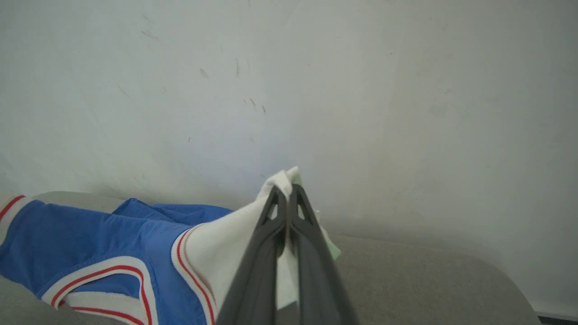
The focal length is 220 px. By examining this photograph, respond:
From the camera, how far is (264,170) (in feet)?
1.532

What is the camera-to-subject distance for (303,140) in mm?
398

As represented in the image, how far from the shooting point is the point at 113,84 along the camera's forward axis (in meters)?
0.434

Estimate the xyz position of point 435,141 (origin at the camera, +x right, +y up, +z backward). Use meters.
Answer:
(0.227, 0.032, -0.338)

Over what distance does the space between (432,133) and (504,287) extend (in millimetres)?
235

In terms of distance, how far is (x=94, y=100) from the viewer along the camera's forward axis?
475 millimetres

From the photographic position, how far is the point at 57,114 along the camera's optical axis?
53.7 centimetres

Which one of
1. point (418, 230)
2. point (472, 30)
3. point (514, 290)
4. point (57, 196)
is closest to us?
point (472, 30)

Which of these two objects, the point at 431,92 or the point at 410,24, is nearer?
the point at 410,24

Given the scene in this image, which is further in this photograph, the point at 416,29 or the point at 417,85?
the point at 417,85

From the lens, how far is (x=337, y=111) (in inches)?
13.85

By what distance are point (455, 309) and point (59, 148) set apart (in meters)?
0.973

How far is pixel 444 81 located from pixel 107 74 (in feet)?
1.886

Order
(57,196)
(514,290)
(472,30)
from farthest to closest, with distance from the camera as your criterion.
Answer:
(57,196) → (514,290) → (472,30)

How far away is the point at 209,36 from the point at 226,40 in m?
0.026

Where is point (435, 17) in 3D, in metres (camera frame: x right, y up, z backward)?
(0.176, 0.171, -0.256)

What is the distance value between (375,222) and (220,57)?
1.414 ft

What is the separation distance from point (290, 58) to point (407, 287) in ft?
1.177

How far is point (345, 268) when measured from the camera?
0.326m

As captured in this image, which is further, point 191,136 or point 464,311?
point 191,136

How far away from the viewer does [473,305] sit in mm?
275

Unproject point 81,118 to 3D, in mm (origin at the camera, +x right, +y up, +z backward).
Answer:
(-493, 106, -521)

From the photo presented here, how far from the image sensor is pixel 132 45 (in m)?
0.374
